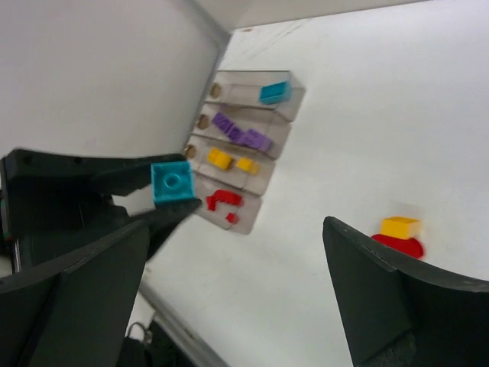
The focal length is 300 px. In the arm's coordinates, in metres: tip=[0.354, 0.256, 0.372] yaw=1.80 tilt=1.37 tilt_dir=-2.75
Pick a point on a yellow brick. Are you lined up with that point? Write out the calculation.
Yellow brick: pixel (399, 227)
Where the gripper would land if lowered straight down: (406, 287)
Gap right in the image ≈ 0.021 m (as if seen from straight overhead; perspective puts the point's pixel left of the landing spot)
Gap up in the image ≈ 0.062 m
Image right, in the arm's axes = (cos(yaw), sin(yaw)) = (cos(1.80), sin(1.80)) = (-0.227, 0.974)
Image up, in the arm's axes = (-sin(yaw), cos(yaw)) = (-0.974, -0.227)
Move = gap right × image right + gap up × image up = 0.021 × (-0.227, 0.974) + 0.062 × (-0.974, -0.227) = (-0.065, 0.006) m
New position = tip + move = (0.354, 0.256) + (-0.065, 0.006) = (0.289, 0.262) m
Length of the move = √((-0.065)² + 0.006²) = 0.065 m
Lined up (within 0.02 m)? 0.065 ≥ 0.02, so no
